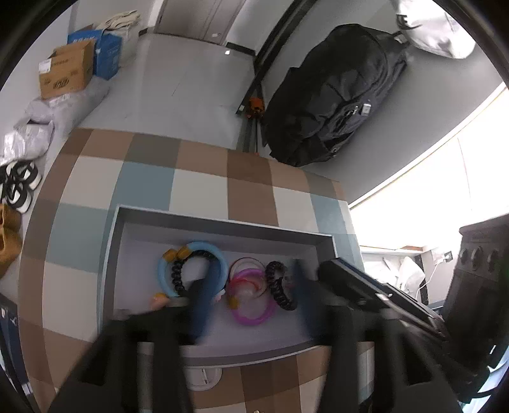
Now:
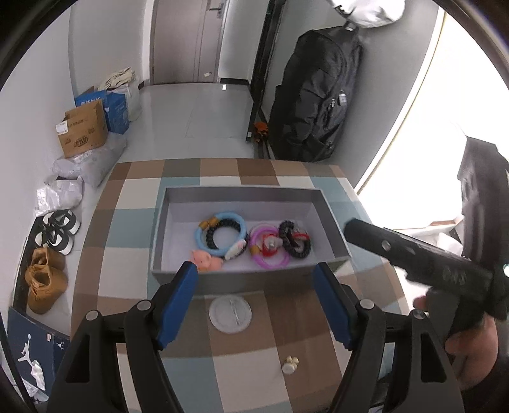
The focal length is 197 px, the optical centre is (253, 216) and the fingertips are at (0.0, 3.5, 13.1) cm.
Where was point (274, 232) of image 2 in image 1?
[259, 277]
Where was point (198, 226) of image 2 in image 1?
[163, 255]
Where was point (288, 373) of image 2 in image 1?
out of view
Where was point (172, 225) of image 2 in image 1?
[128, 244]
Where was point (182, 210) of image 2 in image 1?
[143, 229]
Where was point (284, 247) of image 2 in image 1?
[269, 292]
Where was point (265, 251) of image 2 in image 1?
[245, 302]
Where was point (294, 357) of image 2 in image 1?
[261, 411]
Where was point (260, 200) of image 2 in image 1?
[249, 236]
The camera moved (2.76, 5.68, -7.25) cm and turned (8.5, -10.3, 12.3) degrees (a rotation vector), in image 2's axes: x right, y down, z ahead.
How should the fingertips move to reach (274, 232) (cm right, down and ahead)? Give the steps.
Match in image 1: (259, 277)
Lens distortion: small
Without the rotation = (259, 277) rotated by (-8.5, 10.3, -12.3) degrees = (314, 306)
Shift in y = 306 - 232 = 74 px
Pixels from centre = 306 - 216 = 90 px
Depth = (focal length * move down - pixels from centre * move ahead) / shift = (197 * 5.68 - 90 * (-7.25)) / 74 = (1118.96 - (-652.5)) / 74 = 1771.46 / 74 = 23.9 cm
Right of the camera = (x - centre x) * depth / focal length = (274 - 253) * 23.9 / 197 = 2.5 cm
Down from the camera = (y - centre y) * depth / focal length = (232 - 216) * 23.9 / 197 = 1.9 cm
From the fingertips = (right, down, depth) - fingertips = (2.5, 1.9, 23.9) - (0.0, 3.5, 13.1) = (2.5, -1.6, 10.8) cm
Would closing now pinch that exact spot? no
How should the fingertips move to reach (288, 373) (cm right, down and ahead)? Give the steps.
Match in image 1: out of view, so can't triangulate
Depth by eye ~ 14.3 cm
Right of the camera ~ 3.4 cm
Down from the camera ~ 15.2 cm
From the fingertips = (right, down, depth) - fingertips = (3.4, 15.2, 14.3) - (0.0, 3.5, 13.1) = (3.4, 11.7, 1.2) cm
Would closing now pinch that exact spot? no
